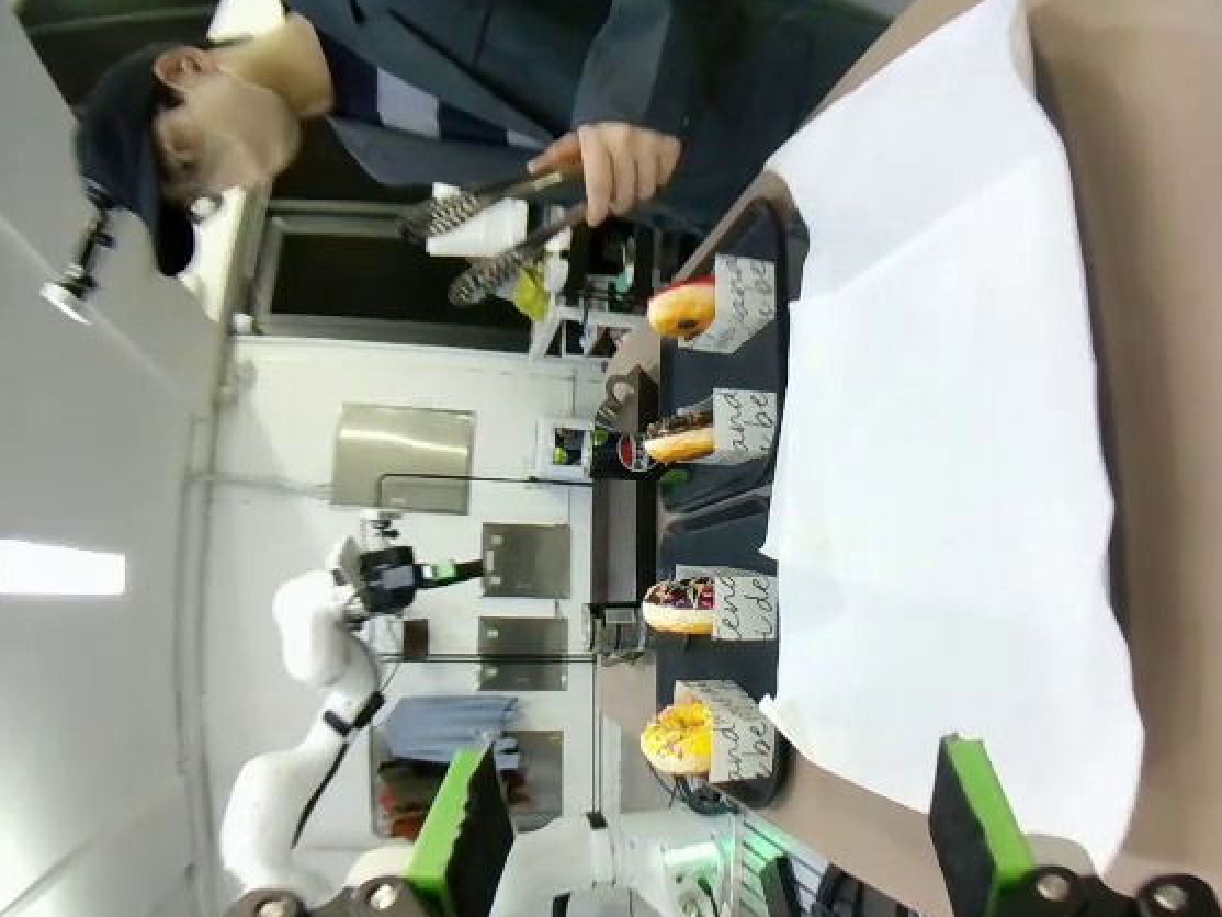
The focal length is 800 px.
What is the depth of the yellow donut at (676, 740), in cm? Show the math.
True span ≈ 5.6 cm
Edges: (676, 705), (676, 773)
Span in pixels = 773 − 705 = 68 px
Distance from the camera = focal length × true span ÷ span in pixels = 800 × 5.6 ÷ 68 = 65.9 cm
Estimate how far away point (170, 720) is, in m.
3.20
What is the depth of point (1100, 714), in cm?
27.3
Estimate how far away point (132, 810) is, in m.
2.77
